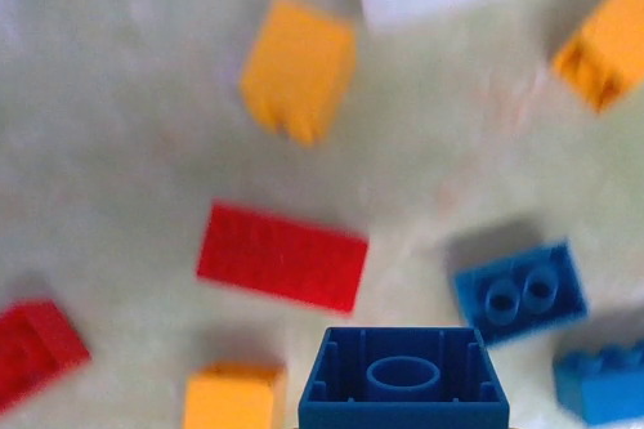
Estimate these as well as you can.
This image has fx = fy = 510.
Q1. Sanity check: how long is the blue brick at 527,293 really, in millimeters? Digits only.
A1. 47

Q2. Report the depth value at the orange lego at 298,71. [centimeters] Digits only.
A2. 18.6

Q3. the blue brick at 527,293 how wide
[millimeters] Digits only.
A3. 31

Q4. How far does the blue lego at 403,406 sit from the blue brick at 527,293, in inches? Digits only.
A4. 5.6

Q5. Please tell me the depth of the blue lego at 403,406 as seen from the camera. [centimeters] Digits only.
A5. 7.0

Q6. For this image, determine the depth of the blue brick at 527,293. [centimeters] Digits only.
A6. 20.1

